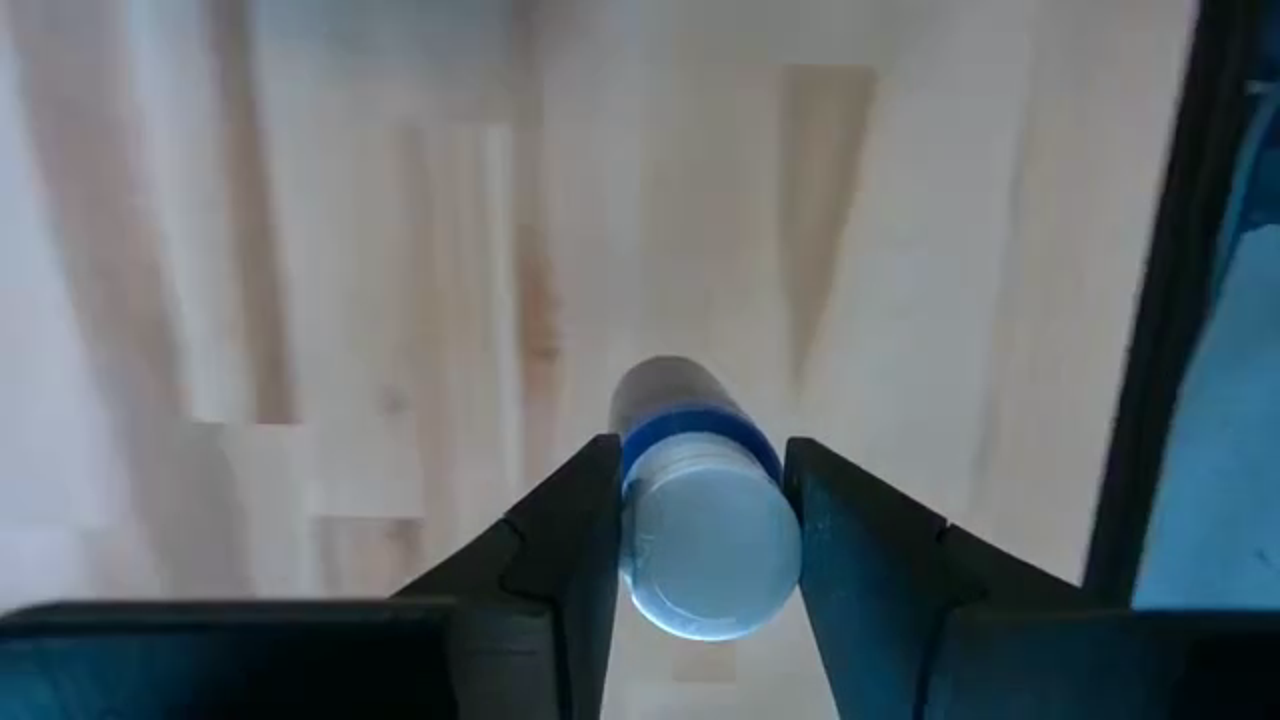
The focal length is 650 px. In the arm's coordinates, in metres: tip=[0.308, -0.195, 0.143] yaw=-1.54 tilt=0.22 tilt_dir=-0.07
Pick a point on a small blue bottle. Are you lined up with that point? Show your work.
Small blue bottle: pixel (689, 433)
Where the gripper would land: (703, 478)
Offset right in the picture ≈ -0.003 m
Offset up in the picture ≈ 0.007 m
Picture right, in the arm's axes = (cos(yaw), sin(yaw)) = (cos(-1.54), sin(-1.54)) = (0.031, -1.000)
Picture up, in the arm's axes = (-sin(yaw), cos(yaw)) = (1.000, 0.031)
Move = offset right * picture right + offset up * picture up = -0.003 * (0.031, -1.000) + 0.007 * (1.000, 0.031) = (0.007, 0.003) m
Target = tip + move = (0.308, -0.195) + (0.007, 0.003) = (0.315, -0.192) m
Distance to move = sqrt(0.007^2 + 0.003^2) = 0.008 m
Lined up (within 0.02 m)? 0.008 < 0.02, so yes
